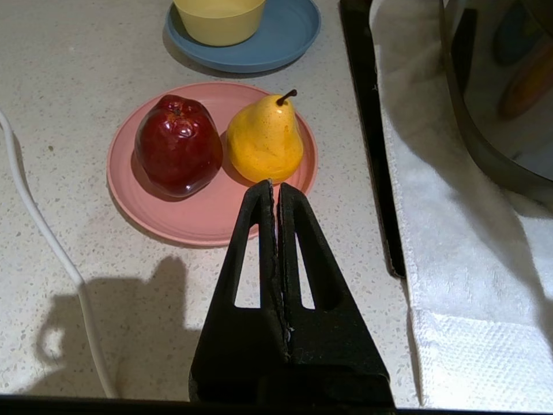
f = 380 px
**If the image were cropped to keep only x < width / 2, would the dark red apple be cut out?**
no

**A crop window starts centred on the image; to move it farther from the white cloth at [503, 252], should it slide right or left?**
left

